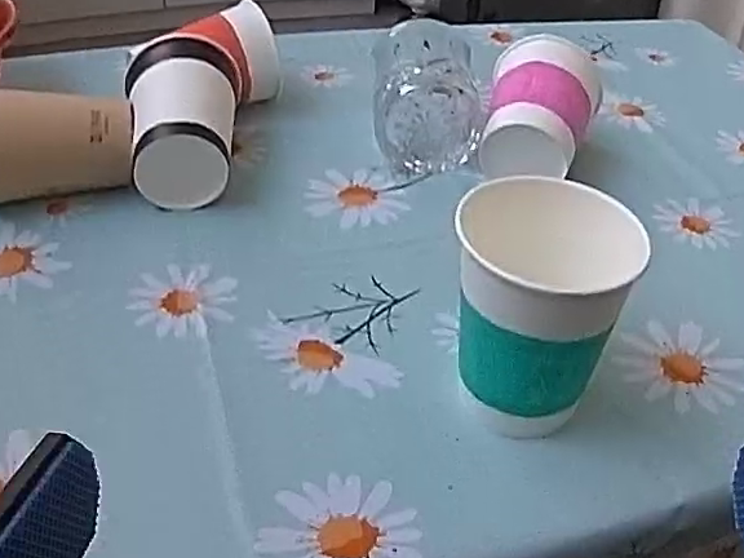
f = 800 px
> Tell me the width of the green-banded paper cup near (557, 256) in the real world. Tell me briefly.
Roughly 6.1 cm.
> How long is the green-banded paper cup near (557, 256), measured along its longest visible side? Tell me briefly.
Maybe 10.6 cm.
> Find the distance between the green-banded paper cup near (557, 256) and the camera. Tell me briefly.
Somewhere near 32.9 cm.
